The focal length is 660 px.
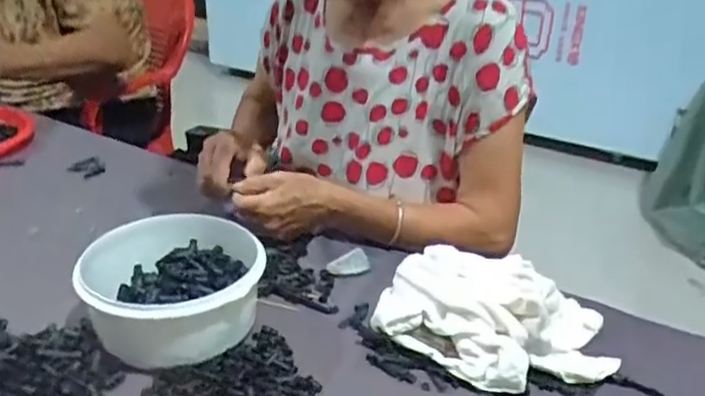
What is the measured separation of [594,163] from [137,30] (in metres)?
1.655

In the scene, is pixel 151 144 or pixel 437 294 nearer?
pixel 437 294

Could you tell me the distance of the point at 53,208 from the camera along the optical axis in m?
0.795

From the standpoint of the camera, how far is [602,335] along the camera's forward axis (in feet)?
2.046

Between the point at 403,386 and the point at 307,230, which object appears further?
the point at 307,230

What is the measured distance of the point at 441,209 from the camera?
0.765 meters

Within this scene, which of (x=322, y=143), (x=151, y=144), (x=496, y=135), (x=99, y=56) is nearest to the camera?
(x=496, y=135)

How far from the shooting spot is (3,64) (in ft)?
4.185

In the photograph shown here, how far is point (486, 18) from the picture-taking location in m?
0.703

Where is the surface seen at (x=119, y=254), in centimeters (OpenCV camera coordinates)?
(-23.4, 5.7, 65.8)

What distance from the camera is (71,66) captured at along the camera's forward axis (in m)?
1.276

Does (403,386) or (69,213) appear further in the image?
(69,213)

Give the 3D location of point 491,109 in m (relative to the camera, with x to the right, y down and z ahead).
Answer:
(0.152, -0.097, 0.716)

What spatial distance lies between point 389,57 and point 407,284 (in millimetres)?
272

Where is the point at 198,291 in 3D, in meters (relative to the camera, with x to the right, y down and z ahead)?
(-0.142, 0.086, 0.604)

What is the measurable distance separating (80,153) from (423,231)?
0.529m

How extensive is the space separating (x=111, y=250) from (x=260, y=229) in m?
0.167

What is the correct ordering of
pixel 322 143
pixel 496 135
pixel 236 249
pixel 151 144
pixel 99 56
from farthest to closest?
pixel 151 144 → pixel 99 56 → pixel 322 143 → pixel 496 135 → pixel 236 249

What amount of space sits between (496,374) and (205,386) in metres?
0.243

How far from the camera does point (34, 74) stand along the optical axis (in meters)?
1.274

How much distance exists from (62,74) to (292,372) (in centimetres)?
96.6

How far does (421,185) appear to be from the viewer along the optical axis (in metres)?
0.790

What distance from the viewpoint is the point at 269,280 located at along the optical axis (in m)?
0.695
